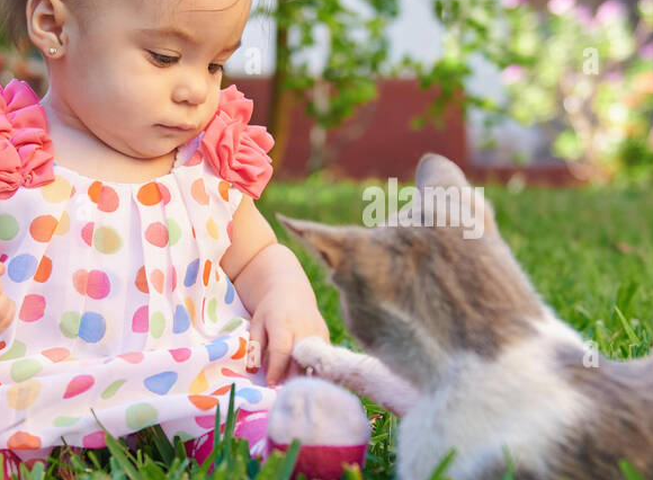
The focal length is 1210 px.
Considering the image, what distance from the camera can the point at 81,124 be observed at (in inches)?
89.8

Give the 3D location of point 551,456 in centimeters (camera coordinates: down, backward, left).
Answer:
(29, -161, -30)

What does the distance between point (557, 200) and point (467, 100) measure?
1.07 metres

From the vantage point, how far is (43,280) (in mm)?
2187

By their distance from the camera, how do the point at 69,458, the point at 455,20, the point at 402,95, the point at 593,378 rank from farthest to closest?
1. the point at 402,95
2. the point at 455,20
3. the point at 69,458
4. the point at 593,378

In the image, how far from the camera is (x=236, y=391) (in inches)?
83.6

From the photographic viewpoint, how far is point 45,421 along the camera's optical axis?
2061 mm

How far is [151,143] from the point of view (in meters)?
2.21

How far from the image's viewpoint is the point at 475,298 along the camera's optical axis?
66.2 inches

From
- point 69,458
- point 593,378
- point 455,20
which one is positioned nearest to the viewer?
point 593,378

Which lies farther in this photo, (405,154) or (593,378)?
(405,154)

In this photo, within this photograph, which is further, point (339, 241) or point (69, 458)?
point (69, 458)

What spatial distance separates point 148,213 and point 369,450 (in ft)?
1.96

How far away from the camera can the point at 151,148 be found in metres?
2.23

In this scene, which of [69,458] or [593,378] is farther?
[69,458]

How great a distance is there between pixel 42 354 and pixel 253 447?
1.38 ft

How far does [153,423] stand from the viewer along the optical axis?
2074mm

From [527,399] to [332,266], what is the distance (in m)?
0.32

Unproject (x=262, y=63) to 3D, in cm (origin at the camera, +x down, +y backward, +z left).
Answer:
(-136, -944, 49)

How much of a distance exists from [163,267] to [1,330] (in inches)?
12.9

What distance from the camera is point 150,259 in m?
2.23

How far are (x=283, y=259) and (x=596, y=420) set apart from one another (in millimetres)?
930

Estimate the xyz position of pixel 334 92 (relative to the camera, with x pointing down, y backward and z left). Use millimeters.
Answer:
(-774, -6391, -48)
